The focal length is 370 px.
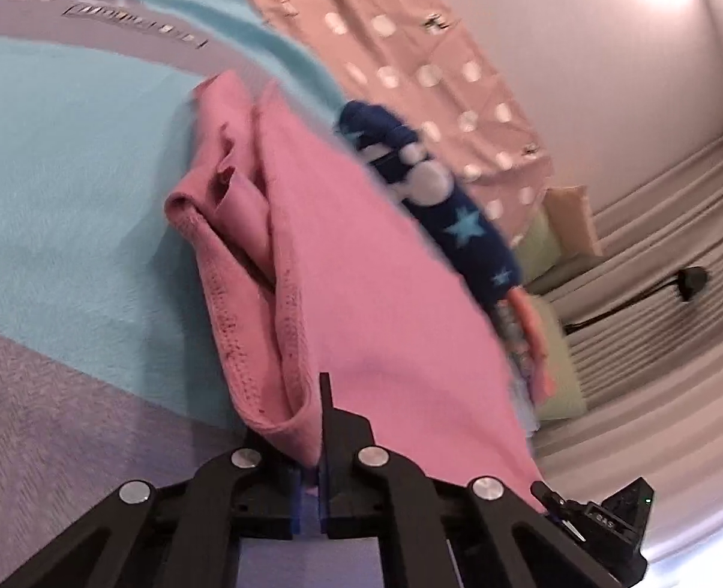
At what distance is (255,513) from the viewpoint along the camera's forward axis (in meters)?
0.062

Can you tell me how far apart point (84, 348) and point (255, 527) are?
3.00 inches

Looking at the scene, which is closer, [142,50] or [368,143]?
[142,50]

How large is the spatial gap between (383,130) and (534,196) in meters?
1.085

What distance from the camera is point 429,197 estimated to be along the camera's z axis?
480 mm

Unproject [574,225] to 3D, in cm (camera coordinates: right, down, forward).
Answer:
(93.8, -28.8, 139.6)

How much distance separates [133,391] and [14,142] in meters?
0.142

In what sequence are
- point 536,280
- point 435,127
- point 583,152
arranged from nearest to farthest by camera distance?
point 435,127 → point 583,152 → point 536,280

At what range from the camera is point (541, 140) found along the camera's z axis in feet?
4.260

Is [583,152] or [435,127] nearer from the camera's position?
[435,127]

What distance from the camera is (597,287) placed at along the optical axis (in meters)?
1.451

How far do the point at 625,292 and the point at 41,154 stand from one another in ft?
6.044

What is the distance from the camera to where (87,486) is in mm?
69

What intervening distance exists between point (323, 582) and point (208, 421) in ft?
0.247

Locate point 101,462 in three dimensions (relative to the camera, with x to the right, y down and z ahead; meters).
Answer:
(-0.071, 0.048, 0.076)

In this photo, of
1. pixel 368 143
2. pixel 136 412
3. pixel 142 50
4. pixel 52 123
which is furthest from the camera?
pixel 368 143

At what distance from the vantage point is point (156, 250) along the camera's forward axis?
5.02 inches

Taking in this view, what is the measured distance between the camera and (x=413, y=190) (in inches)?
18.87

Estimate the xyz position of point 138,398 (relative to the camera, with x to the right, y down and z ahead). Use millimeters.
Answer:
(-68, 33, 95)

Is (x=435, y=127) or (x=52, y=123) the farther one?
(x=435, y=127)

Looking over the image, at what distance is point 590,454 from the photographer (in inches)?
44.82

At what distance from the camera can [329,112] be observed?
51.7 centimetres

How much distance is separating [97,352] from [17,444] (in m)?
0.041
